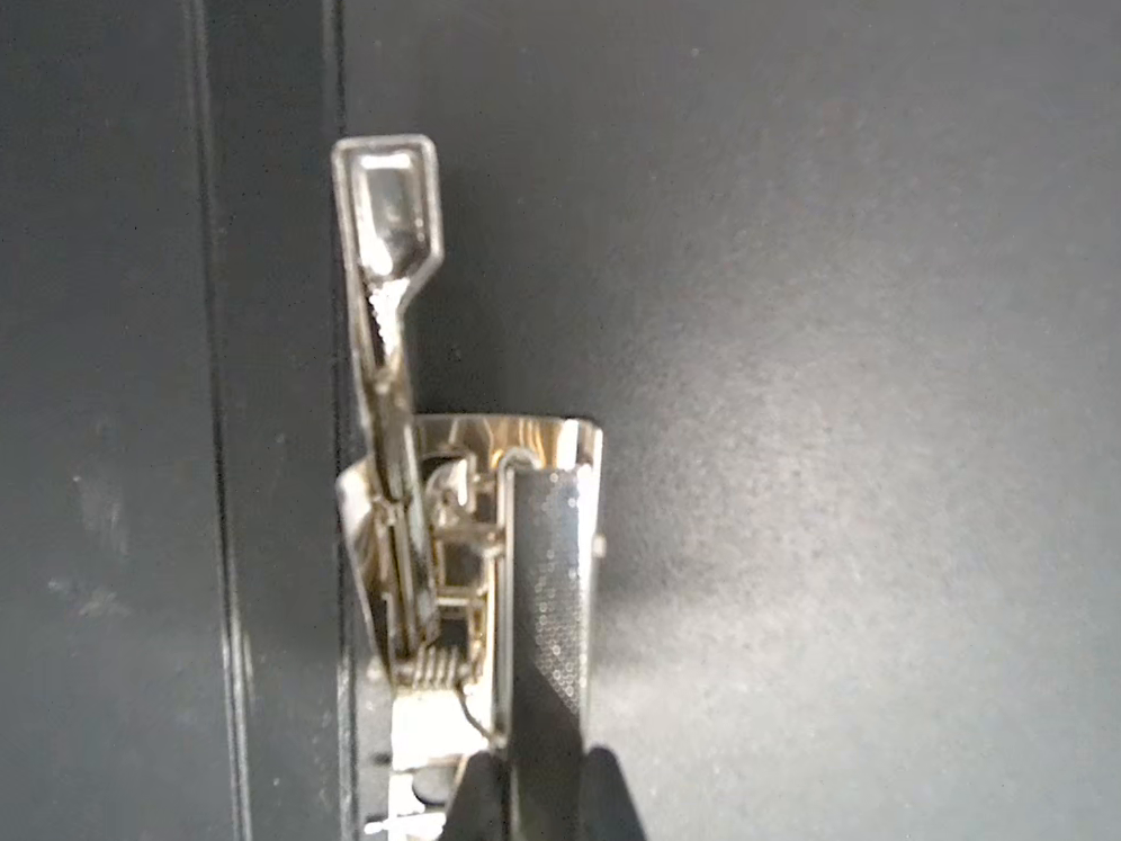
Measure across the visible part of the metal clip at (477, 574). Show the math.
Real size ≈ 3.5 cm
Endpoints: (356, 576), (593, 573)
Size in pixels = √((593 − 356)² + (576 − 573)²) = 237 px
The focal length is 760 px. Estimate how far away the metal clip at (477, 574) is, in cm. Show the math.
Depth = focal length × real size / size in pixels = 760 × 3.5 / 237 = 11.2 cm
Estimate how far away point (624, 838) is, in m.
0.08
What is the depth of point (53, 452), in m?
0.12
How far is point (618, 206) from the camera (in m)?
0.11
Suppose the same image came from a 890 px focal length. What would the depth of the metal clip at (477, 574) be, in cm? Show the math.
Depth = focal length × real size / size in pixels = 890 × 3.5 / 237 = 13.1 cm
